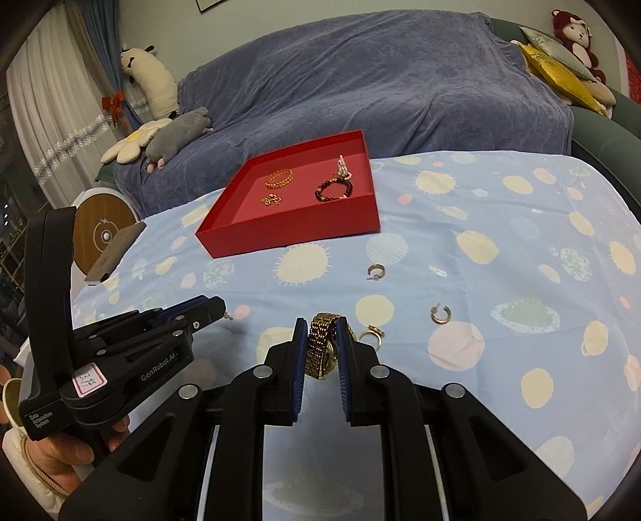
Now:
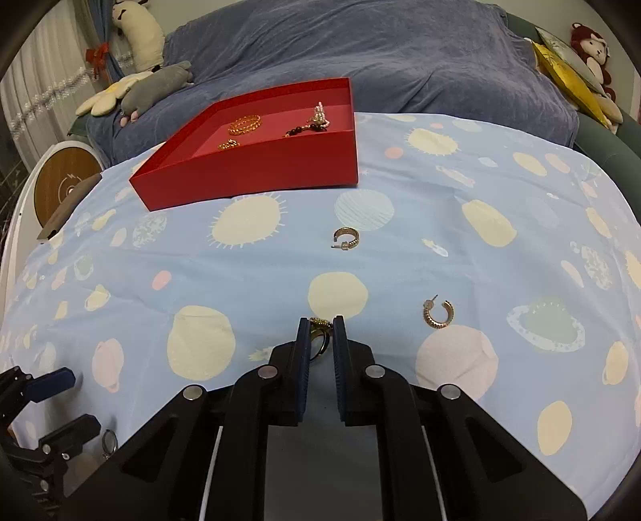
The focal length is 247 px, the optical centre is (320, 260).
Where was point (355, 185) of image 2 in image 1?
[378, 231]
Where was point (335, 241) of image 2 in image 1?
[369, 275]
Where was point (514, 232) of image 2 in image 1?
[497, 250]
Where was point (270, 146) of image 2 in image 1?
[315, 209]
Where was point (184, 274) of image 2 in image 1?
[261, 306]
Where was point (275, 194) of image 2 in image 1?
[321, 243]
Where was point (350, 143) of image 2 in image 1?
[372, 202]
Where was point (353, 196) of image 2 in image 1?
[378, 240]
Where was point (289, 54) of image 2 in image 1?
[300, 95]
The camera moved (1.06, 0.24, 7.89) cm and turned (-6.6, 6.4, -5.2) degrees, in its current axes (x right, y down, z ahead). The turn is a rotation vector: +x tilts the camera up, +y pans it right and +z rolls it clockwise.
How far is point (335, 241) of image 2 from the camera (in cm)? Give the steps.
Same point in image 1: (369, 275)
Lens distortion: small
With the camera's turn undone = (369, 275) rotated by (6.6, -6.4, 5.2) degrees = (341, 250)
Shift in y = 250 - 241 = 9 px, too small to triangulate
Estimated depth ≈ 16.9 cm
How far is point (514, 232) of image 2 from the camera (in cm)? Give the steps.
Same point in image 1: (497, 250)
Lens distortion: too large to triangulate
Estimated depth ≈ 15.0 cm
